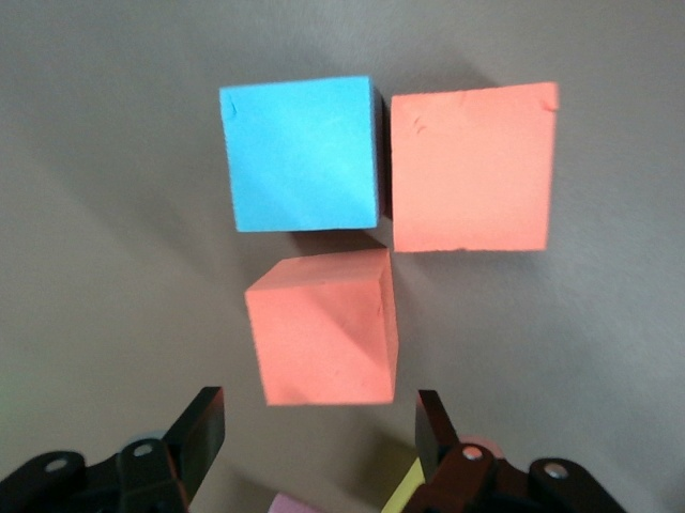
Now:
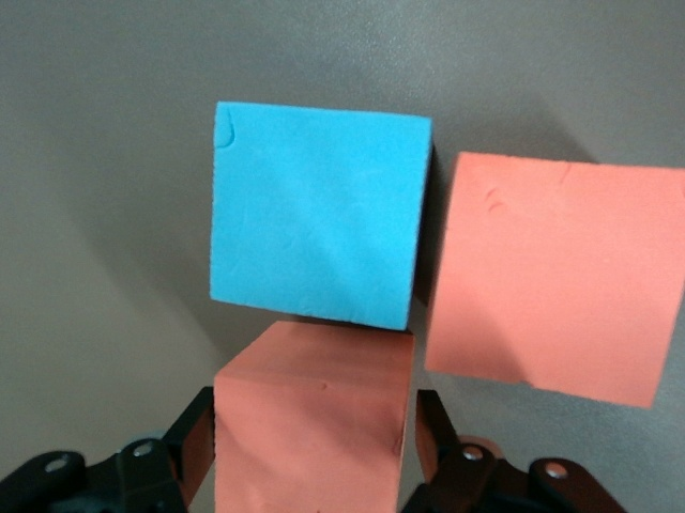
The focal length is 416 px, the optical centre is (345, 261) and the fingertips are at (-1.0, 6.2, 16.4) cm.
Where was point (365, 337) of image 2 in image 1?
[350, 255]
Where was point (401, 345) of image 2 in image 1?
[378, 254]
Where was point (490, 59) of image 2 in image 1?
[414, 24]
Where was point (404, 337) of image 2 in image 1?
[379, 250]
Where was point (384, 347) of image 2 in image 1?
[365, 257]
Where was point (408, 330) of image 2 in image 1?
[382, 244]
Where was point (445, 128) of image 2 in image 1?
[390, 82]
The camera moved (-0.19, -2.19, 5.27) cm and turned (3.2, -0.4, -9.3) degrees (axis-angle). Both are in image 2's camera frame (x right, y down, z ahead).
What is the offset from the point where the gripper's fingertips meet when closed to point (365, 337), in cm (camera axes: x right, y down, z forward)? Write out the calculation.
Match in image 1: (350, 255)
Lens distortion: small
Without the rotation = (350, 255) rotated by (-3.2, 0.4, 9.3) degrees = (352, 279)
Shift in y = 279 − 337 = -58 px
Pixels from centre = 279 − 261 = 18 px
Depth = (focal length × move down − pixels from centre × move ahead) / shift = (416 × (-2.19) − 18 × 5.27) / (-58) = (-911.04 − 94.86) / (-58) = -1005.9 / (-58) = 17.3 cm
Right of the camera = (x − centre x) × depth / focal length = (365 − 345) × 17.3 / 416 = 0.8 cm
Down from the camera = (y − centre y) × depth / focal length = (337 − 261) × 17.3 / 416 = 3.2 cm
From the fingertips = (right, down, depth) − fingertips = (0.8, 3.2, 17.3) − (-1.0, 6.2, 16.4) = (1.8, -3.0, 0.9) cm
Between the fingers? no
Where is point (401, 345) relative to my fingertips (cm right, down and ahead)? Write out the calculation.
Match in image 1: (378, 254)
Lens distortion: small
Without the rotation = (378, 254) rotated by (-3.2, 0.4, 9.3) degrees = (380, 283)
Shift in y = 283 − 345 = -62 px
Pixels from centre = 283 − 261 = 22 px
Depth = (focal length × move down − pixels from centre × move ahead) / shift = (416 × (-2.19) − 22 × 5.27) / (-62) = (-911.04 − 115.94) / (-62) = -1026.98 / (-62) = 16.6 cm
Right of the camera = (x − centre x) × depth / focal length = (401 − 345) × 16.6 / 416 = 2.2 cm
Down from the camera = (y − centre y) × depth / focal length = (345 − 261) × 16.6 / 416 = 3.4 cm
From the fingertips = (right, down, depth) − fingertips = (2.2, 3.4, 16.6) − (-1.0, 6.2, 16.4) = (3.2, -2.8, 0.2) cm
Between the fingers? no
